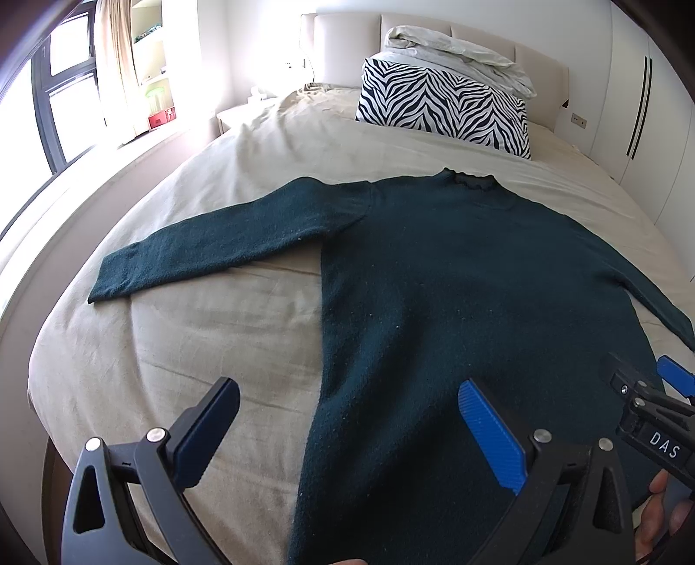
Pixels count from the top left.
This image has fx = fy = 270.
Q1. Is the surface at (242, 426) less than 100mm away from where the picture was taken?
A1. No.

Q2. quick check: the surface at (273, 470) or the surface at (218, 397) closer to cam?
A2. surface at (218, 397)

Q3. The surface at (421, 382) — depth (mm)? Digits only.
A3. 191

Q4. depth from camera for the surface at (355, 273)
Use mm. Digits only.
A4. 268

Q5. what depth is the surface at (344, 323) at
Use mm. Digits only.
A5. 231

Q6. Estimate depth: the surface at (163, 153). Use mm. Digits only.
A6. 1059

